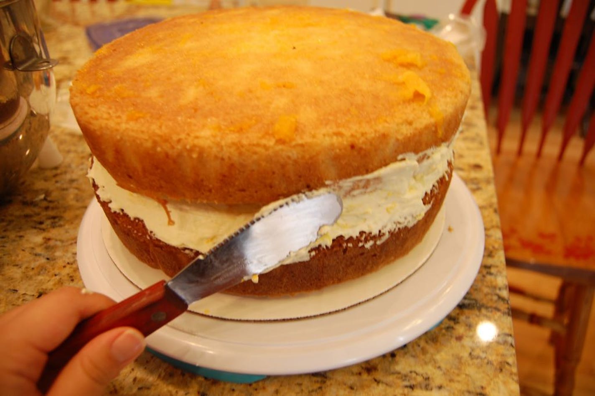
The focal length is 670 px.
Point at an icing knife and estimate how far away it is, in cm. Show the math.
Position in the image: (211, 271)
Opposite edges: (42, 376), (339, 199)
Size in pixels = √((339 − 42)² + (376 − 199)²) = 346 px
True size ≈ 18.5 cm
Distance = focal length × true size / size in pixels = 670 × 18.5 / 346 = 35.8 cm
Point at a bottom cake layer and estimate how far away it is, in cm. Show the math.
Position in the image: (293, 274)
Opposite edges: (133, 254), (421, 238)
Size in pixels = √((421 − 133)² + (254 − 238)²) = 288 px
True size ≈ 17.8 cm
Distance = focal length × true size / size in pixels = 670 × 17.8 / 288 = 41.4 cm
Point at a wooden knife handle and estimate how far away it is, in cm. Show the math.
Position in the image: (117, 316)
Opposite edges: (42, 374), (175, 295)
Size in pixels = √((175 − 42)² + (374 − 295)²) = 155 px
True size ≈ 8.0 cm
Distance = focal length × true size / size in pixels = 670 × 8.0 / 155 = 34.6 cm
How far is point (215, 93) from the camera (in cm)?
38.9
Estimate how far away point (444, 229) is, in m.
0.470
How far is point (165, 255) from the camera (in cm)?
40.8
